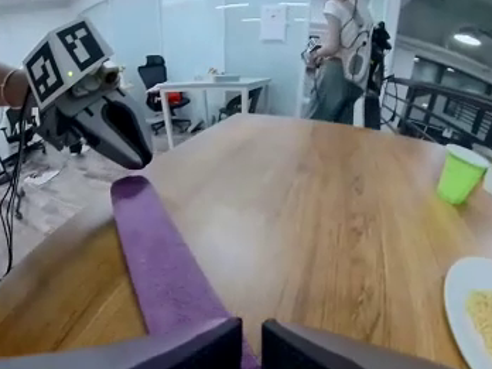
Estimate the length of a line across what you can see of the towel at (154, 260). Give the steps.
Real span ≈ 5.5 cm
Edges: (130, 275), (185, 242)
Span in pixels = √((185 − 130)² + (275 − 242)²) = 64 px
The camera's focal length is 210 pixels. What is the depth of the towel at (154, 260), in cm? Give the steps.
Distance from the camera = focal length × real span ÷ span in pixels = 210 × 5.5 ÷ 64 = 18.0 cm
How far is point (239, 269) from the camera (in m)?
0.183
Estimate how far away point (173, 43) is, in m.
2.485
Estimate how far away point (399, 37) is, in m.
2.997
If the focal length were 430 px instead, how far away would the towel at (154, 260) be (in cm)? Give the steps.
Distance from the camera = focal length × real span ÷ span in pixels = 430 × 5.5 ÷ 64 = 37.0 cm
